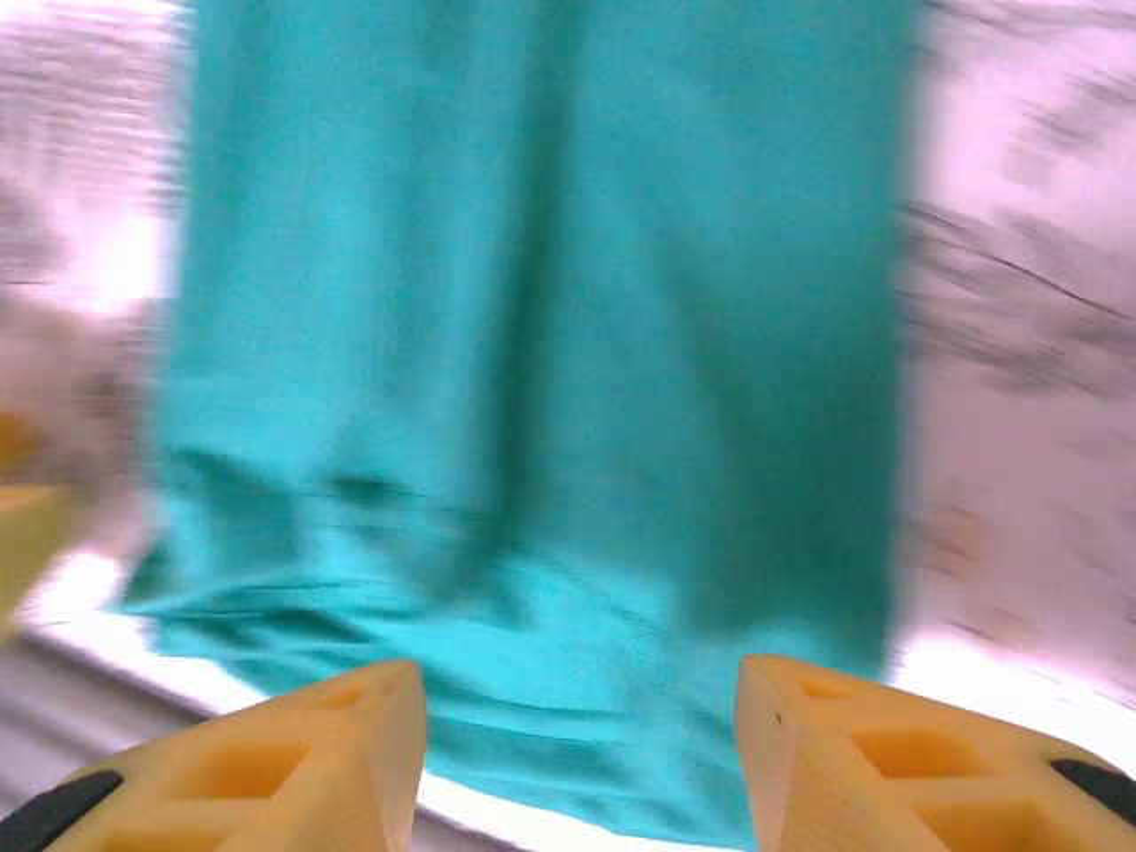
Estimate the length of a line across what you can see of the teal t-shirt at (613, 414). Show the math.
Actual size ≈ 18.3 cm
Edges: (160, 395), (894, 426)
Apparent size = √((894 − 160)² + (426 − 395)²) = 735 px
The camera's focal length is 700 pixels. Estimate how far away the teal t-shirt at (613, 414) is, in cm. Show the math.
Depth = focal length × actual size / apparent size = 700 × 18.3 / 735 = 17.4 cm
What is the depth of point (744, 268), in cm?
14.7
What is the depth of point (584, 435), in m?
0.157
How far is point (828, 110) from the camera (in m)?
0.140
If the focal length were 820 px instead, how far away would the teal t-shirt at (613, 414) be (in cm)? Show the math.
Depth = focal length × actual size / apparent size = 820 × 18.3 / 735 = 20.4 cm
